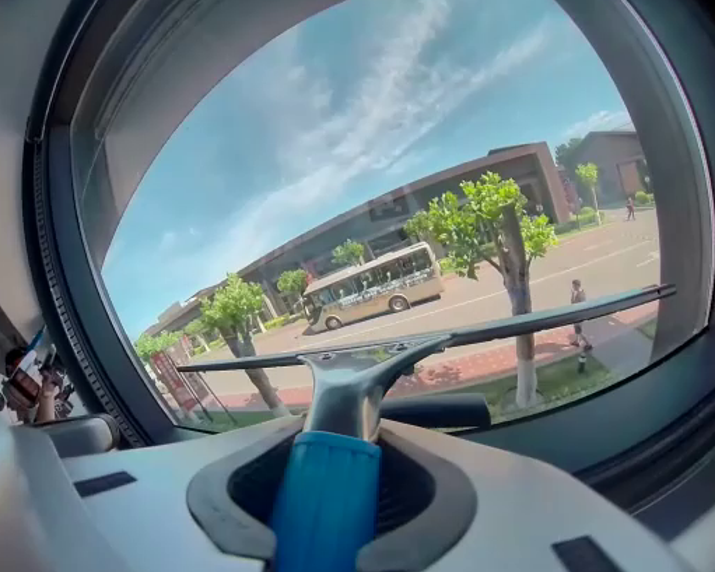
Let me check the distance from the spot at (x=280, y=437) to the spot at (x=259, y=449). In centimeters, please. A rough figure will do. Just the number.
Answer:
1
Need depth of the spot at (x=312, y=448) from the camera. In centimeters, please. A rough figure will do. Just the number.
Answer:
6
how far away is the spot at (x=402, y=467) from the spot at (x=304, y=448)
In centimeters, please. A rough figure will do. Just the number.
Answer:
4
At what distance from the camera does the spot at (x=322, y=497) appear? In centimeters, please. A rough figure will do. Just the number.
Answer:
5
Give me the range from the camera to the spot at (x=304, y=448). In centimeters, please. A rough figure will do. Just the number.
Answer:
6
